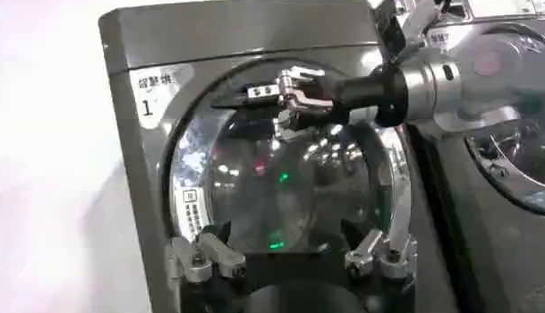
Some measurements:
The distance from the camera to the spot at (31, 9) is 120.3 cm.
The range from the camera to the spot at (33, 201) is 109.1 cm.
Measured point to point, the spot at (79, 250) and the spot at (56, 26) are 91.3 cm apart.
The camera depth at the spot at (38, 254) is 106.9 cm.
Measured from the camera, the spot at (79, 250) is 110.6 cm away.
By my estimate, the spot at (56, 26) is 121.7 cm from the camera.
The distance between the lens and the spot at (128, 74) is 56.6 cm.
From where the picture was taken, the spot at (544, 168) is about 79.0 cm away.
